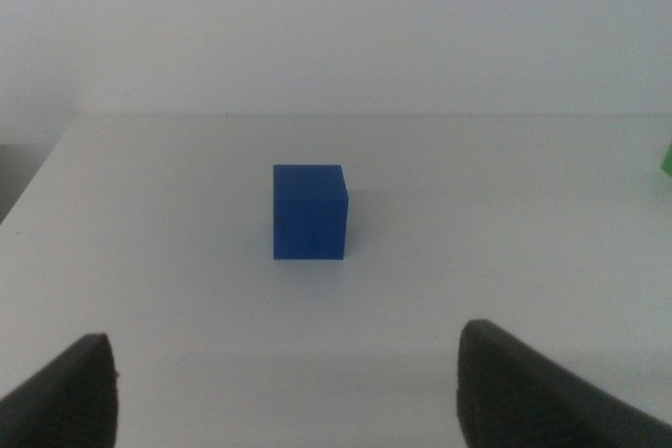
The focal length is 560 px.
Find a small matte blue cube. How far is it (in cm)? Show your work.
Location: (311, 194)
Edges: (309, 257), (311, 165)
Size in pixels = √((311 − 309)² + (257 − 165)²) = 92 px
True size ≈ 6.5 cm
Distance from the camera = focal length × true size ÷ size in pixels = 560 × 6.5 ÷ 92 = 39.6 cm
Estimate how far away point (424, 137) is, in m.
0.59
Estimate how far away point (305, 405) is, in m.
0.29
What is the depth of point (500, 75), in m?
0.61
